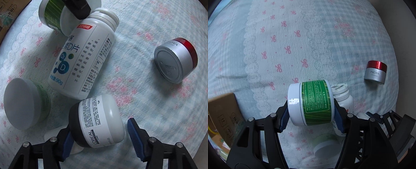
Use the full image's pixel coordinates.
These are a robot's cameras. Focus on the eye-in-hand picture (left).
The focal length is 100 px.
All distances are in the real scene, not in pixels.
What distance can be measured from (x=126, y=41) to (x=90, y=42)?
0.191 ft

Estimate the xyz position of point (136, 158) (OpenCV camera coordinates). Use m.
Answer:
(0.046, 0.101, 0.105)

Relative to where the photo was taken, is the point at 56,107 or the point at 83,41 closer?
the point at 83,41

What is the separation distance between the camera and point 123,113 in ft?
0.368

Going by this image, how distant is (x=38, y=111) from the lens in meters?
0.080

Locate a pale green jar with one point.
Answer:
[24, 102]

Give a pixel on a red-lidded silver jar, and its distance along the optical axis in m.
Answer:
[176,60], 0.078 m

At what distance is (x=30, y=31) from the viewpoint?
12.1cm

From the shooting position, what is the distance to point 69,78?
7.8cm

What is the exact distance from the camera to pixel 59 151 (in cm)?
5.5

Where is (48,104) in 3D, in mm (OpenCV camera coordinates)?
(-67, 23, 105)

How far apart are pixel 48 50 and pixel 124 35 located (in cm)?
10.4

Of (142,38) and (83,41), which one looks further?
(142,38)

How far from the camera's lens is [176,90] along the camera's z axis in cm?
11.3

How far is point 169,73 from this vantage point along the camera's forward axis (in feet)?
0.318

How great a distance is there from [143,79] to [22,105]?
5.44 inches

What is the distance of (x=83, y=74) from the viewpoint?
0.082m

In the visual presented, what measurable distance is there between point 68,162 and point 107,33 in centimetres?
16.9

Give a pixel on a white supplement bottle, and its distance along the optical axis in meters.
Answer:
[83,57], 0.079 meters
